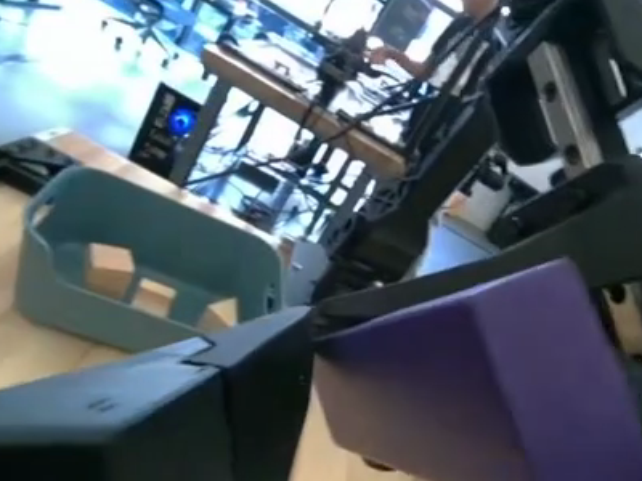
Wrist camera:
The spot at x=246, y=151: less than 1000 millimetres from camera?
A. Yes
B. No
B.
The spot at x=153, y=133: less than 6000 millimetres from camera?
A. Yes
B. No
A.
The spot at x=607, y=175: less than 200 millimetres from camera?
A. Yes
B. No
A.
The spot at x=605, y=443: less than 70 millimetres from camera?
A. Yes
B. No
A.
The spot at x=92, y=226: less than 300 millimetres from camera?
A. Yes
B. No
B.
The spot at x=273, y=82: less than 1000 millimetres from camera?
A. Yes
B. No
B.
